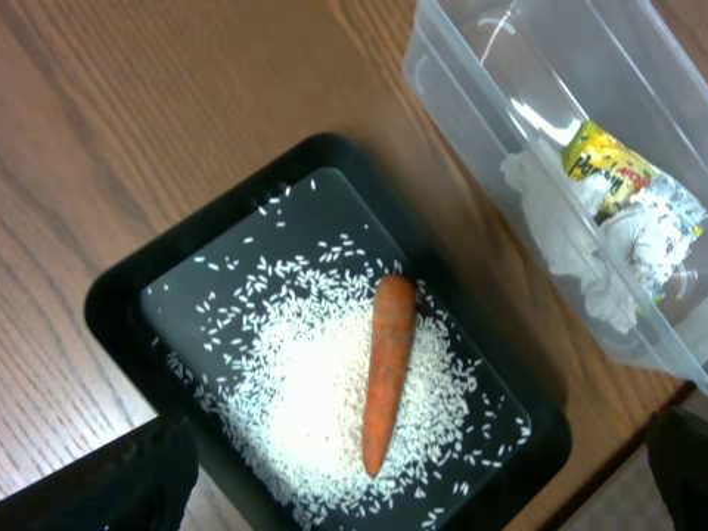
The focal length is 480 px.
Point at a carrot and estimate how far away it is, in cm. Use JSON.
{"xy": [394, 303], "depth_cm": 30.9}
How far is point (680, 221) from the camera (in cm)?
35.5
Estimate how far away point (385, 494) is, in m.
0.321
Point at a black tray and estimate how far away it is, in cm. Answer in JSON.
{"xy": [123, 304], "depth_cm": 29.1}
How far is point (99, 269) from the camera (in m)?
0.298
